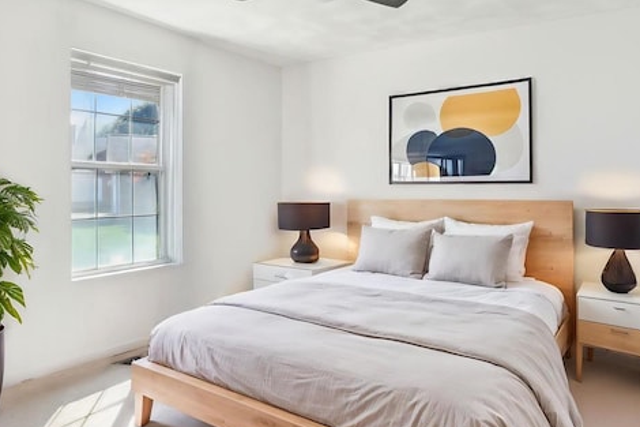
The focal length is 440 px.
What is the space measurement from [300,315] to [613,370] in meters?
2.27

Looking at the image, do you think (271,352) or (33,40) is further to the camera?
(33,40)

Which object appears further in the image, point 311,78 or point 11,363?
point 311,78

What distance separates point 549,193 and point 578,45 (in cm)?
114

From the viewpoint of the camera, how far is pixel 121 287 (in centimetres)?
351

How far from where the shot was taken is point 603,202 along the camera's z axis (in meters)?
3.11

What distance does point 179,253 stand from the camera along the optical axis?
3.92 meters

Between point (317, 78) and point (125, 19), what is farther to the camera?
point (317, 78)

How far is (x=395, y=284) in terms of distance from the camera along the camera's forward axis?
10.0 feet

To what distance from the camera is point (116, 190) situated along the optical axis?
3.58 metres

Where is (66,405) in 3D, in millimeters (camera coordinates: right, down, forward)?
(-1455, 1101, 2745)

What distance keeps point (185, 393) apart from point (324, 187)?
2.70 meters

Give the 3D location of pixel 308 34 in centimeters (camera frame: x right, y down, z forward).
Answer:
(-9, -153, 372)

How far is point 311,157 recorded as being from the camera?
4.66 m

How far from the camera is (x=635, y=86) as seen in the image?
116 inches

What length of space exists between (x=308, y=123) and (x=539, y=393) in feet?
11.7

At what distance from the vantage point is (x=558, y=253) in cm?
321

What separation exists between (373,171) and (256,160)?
122 centimetres

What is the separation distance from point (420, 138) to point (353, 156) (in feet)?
2.43

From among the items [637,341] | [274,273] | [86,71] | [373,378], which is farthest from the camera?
[274,273]

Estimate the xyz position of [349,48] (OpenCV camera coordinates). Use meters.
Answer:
(0.28, -1.56, 4.09)

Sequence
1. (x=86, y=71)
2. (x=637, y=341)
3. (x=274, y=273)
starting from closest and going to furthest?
(x=637, y=341)
(x=86, y=71)
(x=274, y=273)

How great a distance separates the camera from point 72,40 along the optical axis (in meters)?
3.11
